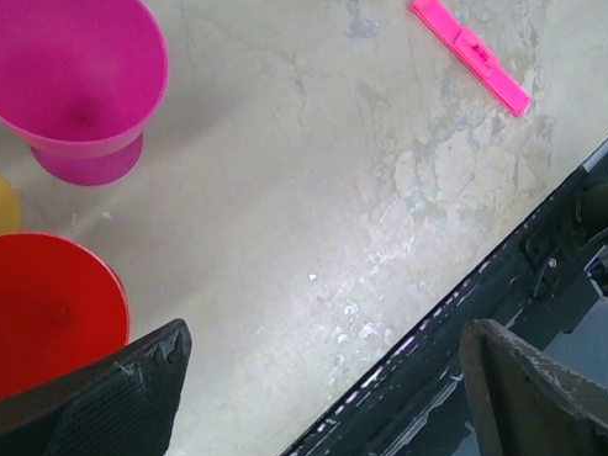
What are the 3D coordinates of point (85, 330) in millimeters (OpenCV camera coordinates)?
(-126, 60, 324)

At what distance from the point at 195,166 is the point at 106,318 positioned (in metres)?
0.170

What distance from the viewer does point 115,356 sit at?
11.7 centimetres

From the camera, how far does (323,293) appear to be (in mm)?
451

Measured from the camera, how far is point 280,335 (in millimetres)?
437

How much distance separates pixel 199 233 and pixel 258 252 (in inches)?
1.91

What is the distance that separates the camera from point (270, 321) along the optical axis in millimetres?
436

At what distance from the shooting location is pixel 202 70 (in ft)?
1.422

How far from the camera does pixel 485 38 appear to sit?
526 mm

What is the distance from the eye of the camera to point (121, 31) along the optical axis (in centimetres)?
27.9

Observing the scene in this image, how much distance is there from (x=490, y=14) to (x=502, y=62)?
1.99 inches

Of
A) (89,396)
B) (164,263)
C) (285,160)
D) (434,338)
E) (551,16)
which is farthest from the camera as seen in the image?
(551,16)

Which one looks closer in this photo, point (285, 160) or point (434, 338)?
point (285, 160)

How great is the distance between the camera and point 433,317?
1.578 ft

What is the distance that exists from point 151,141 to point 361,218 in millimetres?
183

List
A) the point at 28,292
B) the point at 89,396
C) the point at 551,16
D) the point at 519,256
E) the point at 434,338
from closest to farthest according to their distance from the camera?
the point at 89,396, the point at 28,292, the point at 434,338, the point at 519,256, the point at 551,16

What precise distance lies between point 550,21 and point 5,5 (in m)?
0.518

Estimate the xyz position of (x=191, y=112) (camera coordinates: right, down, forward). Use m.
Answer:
(-0.086, -0.090, 0.428)

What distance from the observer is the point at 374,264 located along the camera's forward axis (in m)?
0.469

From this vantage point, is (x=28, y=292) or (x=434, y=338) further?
(x=434, y=338)

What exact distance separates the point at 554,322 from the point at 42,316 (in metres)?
0.454

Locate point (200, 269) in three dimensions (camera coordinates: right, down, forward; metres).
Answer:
(-0.079, 0.032, 0.422)

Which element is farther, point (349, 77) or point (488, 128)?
point (488, 128)
